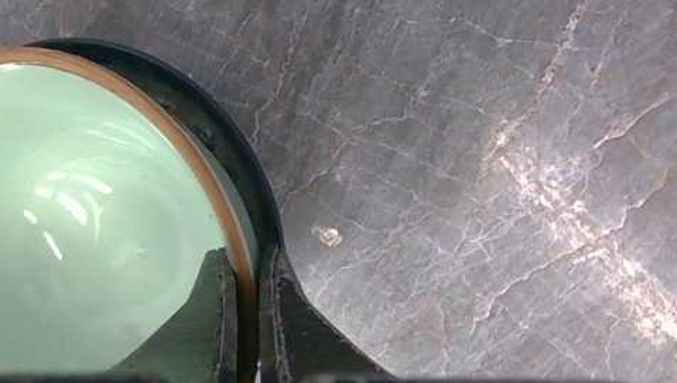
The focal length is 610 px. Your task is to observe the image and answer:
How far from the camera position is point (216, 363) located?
0.08m

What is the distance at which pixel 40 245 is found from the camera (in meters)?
0.17

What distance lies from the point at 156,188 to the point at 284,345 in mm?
90

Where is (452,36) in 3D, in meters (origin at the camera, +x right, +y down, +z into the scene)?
(0.034, -0.048, 0.194)

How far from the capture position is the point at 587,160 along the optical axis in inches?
7.71

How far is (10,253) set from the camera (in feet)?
0.54

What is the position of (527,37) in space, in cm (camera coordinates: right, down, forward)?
(5.6, -4.6, 19.1)

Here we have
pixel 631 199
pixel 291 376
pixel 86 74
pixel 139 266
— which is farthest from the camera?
pixel 631 199

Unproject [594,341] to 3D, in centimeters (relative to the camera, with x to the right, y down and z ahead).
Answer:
(8.1, 4.8, 20.7)

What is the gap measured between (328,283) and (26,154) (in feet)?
0.36

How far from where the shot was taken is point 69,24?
0.21 metres

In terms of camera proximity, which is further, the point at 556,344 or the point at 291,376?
the point at 556,344

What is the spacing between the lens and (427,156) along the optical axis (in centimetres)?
20.3

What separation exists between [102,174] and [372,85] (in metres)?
0.09

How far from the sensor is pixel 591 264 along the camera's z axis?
0.20m

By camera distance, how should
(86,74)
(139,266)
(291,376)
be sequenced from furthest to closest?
(139,266) > (86,74) > (291,376)

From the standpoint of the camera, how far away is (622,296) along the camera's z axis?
20.3 cm

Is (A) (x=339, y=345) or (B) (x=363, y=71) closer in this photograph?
(A) (x=339, y=345)

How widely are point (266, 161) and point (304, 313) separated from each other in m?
0.12

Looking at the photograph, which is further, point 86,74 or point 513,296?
point 513,296

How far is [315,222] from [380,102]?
4.7 cm

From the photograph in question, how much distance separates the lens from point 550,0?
18.8 cm

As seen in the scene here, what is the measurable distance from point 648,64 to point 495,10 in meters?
0.04
